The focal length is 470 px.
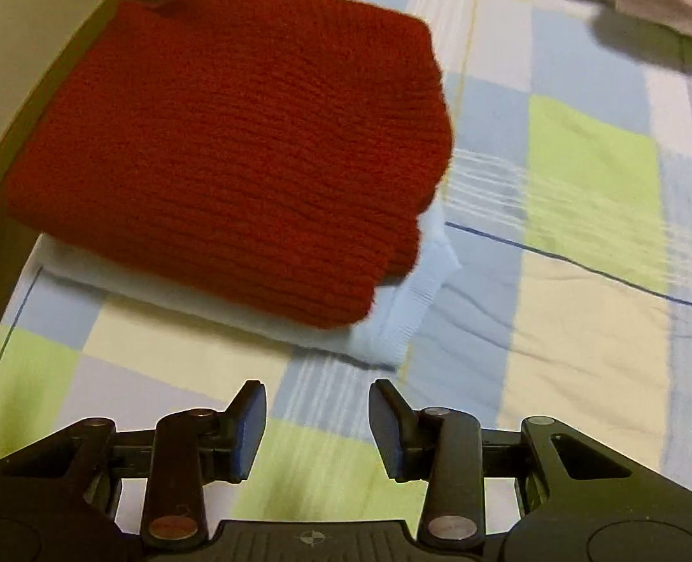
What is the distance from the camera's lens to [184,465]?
0.241 feet

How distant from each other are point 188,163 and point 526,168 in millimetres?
262

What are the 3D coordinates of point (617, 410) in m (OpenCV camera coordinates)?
(0.195, 0.091, 0.287)

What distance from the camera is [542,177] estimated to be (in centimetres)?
35.8

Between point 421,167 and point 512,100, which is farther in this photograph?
point 512,100

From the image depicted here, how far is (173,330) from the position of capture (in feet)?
0.998

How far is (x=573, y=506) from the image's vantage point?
0.197ft

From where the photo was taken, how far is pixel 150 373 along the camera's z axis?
0.292m

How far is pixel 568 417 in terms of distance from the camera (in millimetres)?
285

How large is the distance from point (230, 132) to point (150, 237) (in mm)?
78

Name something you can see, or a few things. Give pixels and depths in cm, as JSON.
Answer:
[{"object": "red knitted sweater", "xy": [237, 142], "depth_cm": 26.5}, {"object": "folded pale blue cloth", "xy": [395, 307], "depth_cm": 29.2}, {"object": "big bed", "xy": [599, 295], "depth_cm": 32.2}]

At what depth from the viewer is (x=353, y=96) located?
286 mm

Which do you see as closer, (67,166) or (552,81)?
(67,166)

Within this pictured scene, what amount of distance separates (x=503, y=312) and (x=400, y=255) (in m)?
0.094

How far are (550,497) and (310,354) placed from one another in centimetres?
24.4

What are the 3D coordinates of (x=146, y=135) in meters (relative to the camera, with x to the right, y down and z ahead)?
(-0.123, -0.091, 0.265)

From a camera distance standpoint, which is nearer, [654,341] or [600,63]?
[654,341]

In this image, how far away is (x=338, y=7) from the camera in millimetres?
307
